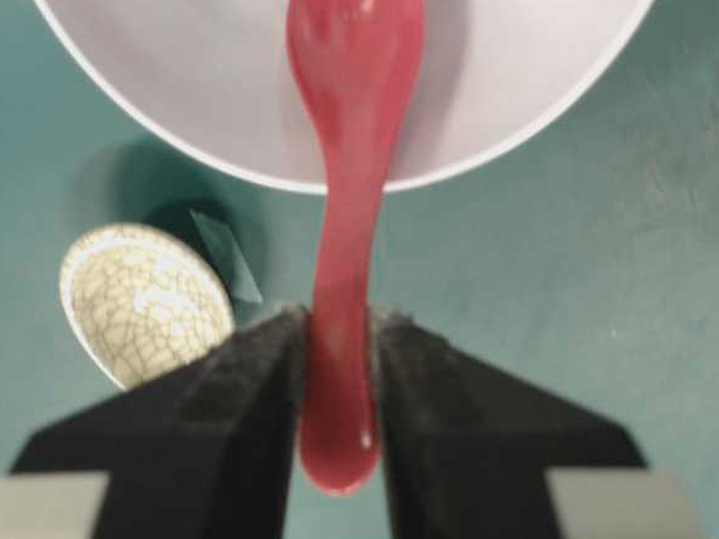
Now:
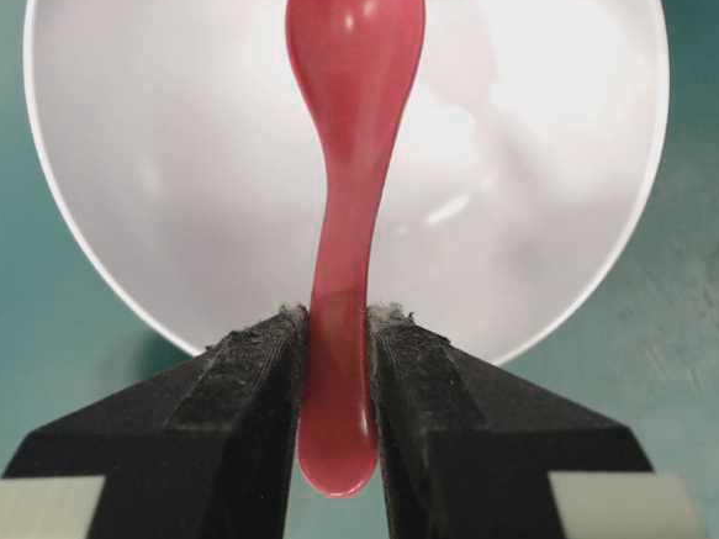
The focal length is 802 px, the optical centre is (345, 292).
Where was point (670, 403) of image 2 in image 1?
[664, 226]
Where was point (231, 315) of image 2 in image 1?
[214, 97]
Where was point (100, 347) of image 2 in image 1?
[76, 160]
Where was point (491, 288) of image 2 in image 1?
[492, 71]
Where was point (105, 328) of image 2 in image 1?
[81, 139]
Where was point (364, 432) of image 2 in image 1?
moved
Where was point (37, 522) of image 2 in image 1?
on the gripper
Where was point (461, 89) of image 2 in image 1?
out of view
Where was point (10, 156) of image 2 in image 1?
out of view
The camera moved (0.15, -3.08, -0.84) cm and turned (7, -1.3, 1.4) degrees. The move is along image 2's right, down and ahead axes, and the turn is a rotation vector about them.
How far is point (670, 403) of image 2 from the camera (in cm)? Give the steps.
In image 1: (664, 226)
Lens distortion: small
Without the rotation = (664, 226) rotated by (-7, 1.3, -1.4) degrees = (684, 316)
Disparity in y = 316 - 403 = -87 px
Pixels from centre = 316 - 292 = 24 px
Depth = (focal length · move down - pixels from centre · move ahead) / disparity = (802 · (-3.08) - 24 · (-0.84)) / (-87) = (-2470.16 - (-20.16)) / (-87) = -2450 / (-87) = 28.2 cm
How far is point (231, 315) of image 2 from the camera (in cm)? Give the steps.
In image 1: (214, 97)
Lens distortion: small
Without the rotation = (214, 97) rotated by (-7, 1.3, -1.4) degrees = (232, 202)
Disparity in y = 202 - 315 = -113 px
Pixels from centre = 202 - 292 = -90 px
Depth = (focal length · move down - pixels from centre · move ahead) / disparity = (802 · (-3.08) - (-90) · (-0.84)) / (-113) = (-2470.16 - 75.6) / (-113) = -2545.76 / (-113) = 22.5 cm
